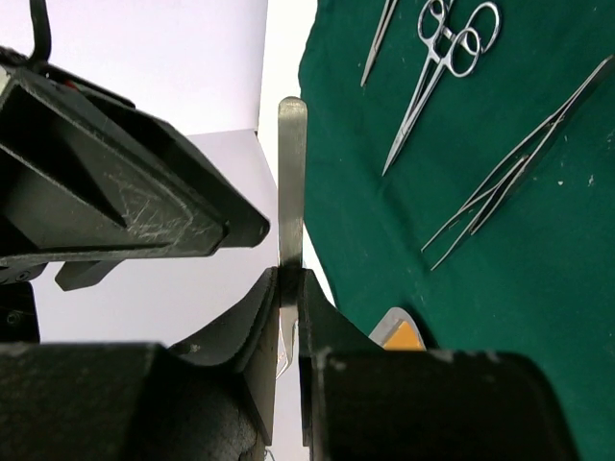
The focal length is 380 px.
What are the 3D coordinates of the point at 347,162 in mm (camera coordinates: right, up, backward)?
(50, 86, -450)

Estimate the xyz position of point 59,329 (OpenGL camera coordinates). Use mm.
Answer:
(-389, -150, -589)

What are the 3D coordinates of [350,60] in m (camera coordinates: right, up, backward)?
(0.048, 0.187, -0.405)

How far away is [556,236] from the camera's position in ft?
0.722

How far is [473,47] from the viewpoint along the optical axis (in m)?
0.251

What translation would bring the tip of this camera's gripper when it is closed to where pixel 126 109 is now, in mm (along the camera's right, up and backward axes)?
(-71, 71, -10)

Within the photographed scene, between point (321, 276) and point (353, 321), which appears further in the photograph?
point (321, 276)

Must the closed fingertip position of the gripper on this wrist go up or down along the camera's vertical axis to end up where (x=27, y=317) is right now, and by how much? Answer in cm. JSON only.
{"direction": "down", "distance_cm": 2.9}

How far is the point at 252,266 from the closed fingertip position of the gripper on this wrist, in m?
0.586

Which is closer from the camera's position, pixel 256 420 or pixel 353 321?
pixel 256 420

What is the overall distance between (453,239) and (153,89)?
0.708 metres

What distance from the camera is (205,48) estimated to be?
739mm

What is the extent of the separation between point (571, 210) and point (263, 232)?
0.573 ft

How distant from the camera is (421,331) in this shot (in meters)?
0.366

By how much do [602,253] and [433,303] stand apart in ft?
0.470

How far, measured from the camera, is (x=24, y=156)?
0.122m

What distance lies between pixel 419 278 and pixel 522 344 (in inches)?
3.97

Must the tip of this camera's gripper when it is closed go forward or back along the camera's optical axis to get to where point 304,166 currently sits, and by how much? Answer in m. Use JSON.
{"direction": "back", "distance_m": 0.019}

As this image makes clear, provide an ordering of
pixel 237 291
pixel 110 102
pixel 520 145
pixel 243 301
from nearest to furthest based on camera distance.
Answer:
pixel 243 301 → pixel 110 102 → pixel 520 145 → pixel 237 291

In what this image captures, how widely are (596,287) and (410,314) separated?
0.190 m

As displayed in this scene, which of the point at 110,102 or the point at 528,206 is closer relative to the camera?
the point at 110,102

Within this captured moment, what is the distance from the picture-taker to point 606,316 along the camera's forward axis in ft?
0.661

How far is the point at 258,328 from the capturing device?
0.088 meters

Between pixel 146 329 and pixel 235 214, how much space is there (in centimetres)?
54.3

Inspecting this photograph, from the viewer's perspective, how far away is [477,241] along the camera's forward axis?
280 millimetres

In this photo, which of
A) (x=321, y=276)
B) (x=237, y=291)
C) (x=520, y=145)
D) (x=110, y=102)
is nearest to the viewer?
(x=110, y=102)

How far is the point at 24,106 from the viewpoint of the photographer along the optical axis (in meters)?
0.119
